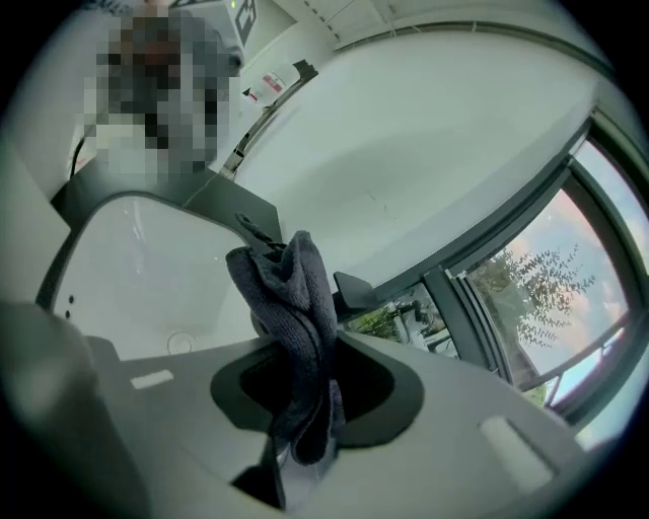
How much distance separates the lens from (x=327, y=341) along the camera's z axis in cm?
8.4

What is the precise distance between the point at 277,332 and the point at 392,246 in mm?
278

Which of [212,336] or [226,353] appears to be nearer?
[226,353]

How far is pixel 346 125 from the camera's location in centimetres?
49.0

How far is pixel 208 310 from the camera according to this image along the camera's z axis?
0.225m

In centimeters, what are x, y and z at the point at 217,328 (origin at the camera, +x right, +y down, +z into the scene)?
(-17.8, 12.7, 22.0)

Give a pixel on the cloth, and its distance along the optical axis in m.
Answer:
(298,303), 0.079 m

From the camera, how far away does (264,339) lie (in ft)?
0.272

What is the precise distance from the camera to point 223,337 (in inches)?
8.60

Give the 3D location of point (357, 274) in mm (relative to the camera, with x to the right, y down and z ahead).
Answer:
(85, 44, 350)

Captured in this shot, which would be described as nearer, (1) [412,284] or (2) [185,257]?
(2) [185,257]

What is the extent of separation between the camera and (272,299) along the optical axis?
0.267 feet

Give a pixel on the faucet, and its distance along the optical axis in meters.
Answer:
[354,293], 0.168 meters

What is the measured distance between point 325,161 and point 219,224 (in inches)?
15.78

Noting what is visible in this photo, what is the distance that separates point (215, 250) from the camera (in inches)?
10.66

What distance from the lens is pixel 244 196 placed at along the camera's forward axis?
40.6 cm

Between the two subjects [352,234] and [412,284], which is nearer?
[352,234]

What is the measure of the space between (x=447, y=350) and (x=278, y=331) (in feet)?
2.090

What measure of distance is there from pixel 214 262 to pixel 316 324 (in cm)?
27.2
